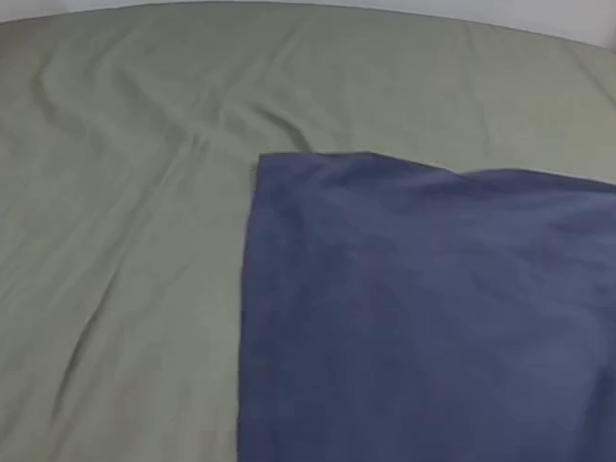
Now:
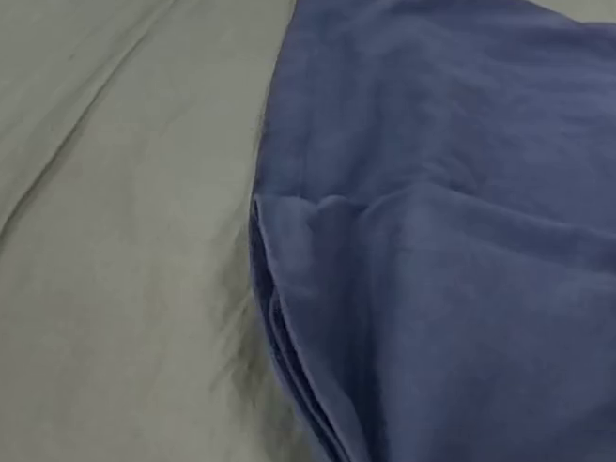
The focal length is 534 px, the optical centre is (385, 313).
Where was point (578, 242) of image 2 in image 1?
[454, 333]
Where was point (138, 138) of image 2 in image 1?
[159, 290]
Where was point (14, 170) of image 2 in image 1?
[72, 311]
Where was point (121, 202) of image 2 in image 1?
[157, 332]
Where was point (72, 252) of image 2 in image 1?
[129, 365]
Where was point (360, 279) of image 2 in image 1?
[317, 369]
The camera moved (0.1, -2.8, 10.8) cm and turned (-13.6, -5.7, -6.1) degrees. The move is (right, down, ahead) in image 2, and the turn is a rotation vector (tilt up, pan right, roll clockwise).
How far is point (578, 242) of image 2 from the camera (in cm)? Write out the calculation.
Same point in image 1: (454, 333)
Lens distortion: too large to triangulate
Depth ≈ 18.9 cm
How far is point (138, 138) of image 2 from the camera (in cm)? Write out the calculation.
Same point in image 1: (159, 290)
Lens distortion: too large to triangulate
Depth ≈ 19.8 cm
